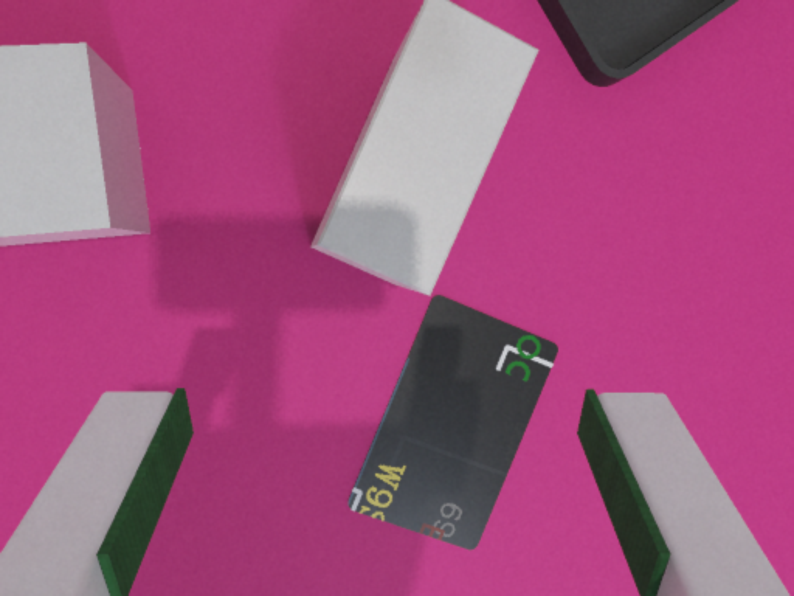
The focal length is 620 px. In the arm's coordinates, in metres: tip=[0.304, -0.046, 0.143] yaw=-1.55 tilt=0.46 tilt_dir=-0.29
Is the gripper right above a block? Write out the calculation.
Block: pixel (67, 148)
Going straight down, the gripper lands at: (334, 322)
Gap right in the image ≈ -0.072 m
Gap up in the image ≈ 0.052 m
Image right, in the arm's axes = (cos(yaw), sin(yaw)) = (cos(-1.55), sin(-1.55)) = (0.021, -1.000)
Image up, in the arm's axes = (-sin(yaw), cos(yaw)) = (1.000, 0.021)
Move = gap right × image right + gap up × image up = -0.072 × (0.021, -1.000) + 0.052 × (1.000, 0.021) = (0.050, 0.073) m
Target = tip + move = (0.304, -0.046) + (0.050, 0.073) = (0.354, 0.027) m
Length of the move = √(0.050² + 0.073²) = 0.088 m
Lined up (within 0.02 m)? 0.088 ≥ 0.02, so no
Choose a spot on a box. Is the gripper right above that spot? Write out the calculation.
Box: pixel (425, 146)
Going straight down, the gripper lands at: (334, 322)
Gap right in the image ≈ 0.020 m
Gap up in the image ≈ 0.053 m
Image right, in the arm's axes = (cos(yaw), sin(yaw)) = (cos(-1.55), sin(-1.55)) = (0.021, -1.000)
Image up, in the arm's axes = (-sin(yaw), cos(yaw)) = (1.000, 0.021)
Move = gap right × image right + gap up × image up = 0.020 × (0.021, -1.000) + 0.053 × (1.000, 0.021) = (0.053, -0.019) m
Target = tip + move = (0.304, -0.046) + (0.053, -0.019) = (0.357, -0.065) m
Length of the move = √(0.053² + (-0.019)²) = 0.056 m
Lined up (within 0.02 m)? 0.056 ≥ 0.02, so no
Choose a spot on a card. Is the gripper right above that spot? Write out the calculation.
Card: pixel (453, 424)
Going straight down, the gripper lands at: (334, 322)
Gap right in the image ≈ 0.045 m
Gap up in the image ≈ -0.039 m
Image right, in the arm's axes = (cos(yaw), sin(yaw)) = (cos(-1.55), sin(-1.55)) = (0.021, -1.000)
Image up, in the arm's axes = (-sin(yaw), cos(yaw)) = (1.000, 0.021)
Move = gap right × image right + gap up × image up = 0.045 × (0.021, -1.000) + (-0.039) × (1.000, 0.021) = (-0.038, -0.046) m
Target = tip + move = (0.304, -0.046) + (-0.038, -0.046) = (0.266, -0.092) m
Length of the move = √((-0.038)² + (-0.046)²) = 0.060 m
Lined up (within 0.02 m)? 0.060 ≥ 0.02, so no
